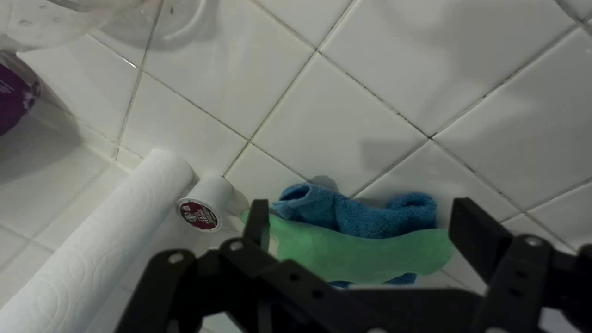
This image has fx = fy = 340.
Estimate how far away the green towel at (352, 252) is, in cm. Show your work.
Real size ≈ 15.6 cm
Opposite edges: (278, 245), (447, 261)
Apparent size = √((447 − 278)² + (261 − 245)²) = 170 px
Depth = focal length × real size ÷ apparent size = 340 × 15.6 ÷ 170 = 31.2 cm
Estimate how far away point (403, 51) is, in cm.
22.7
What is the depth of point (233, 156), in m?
0.334
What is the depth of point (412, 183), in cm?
29.7
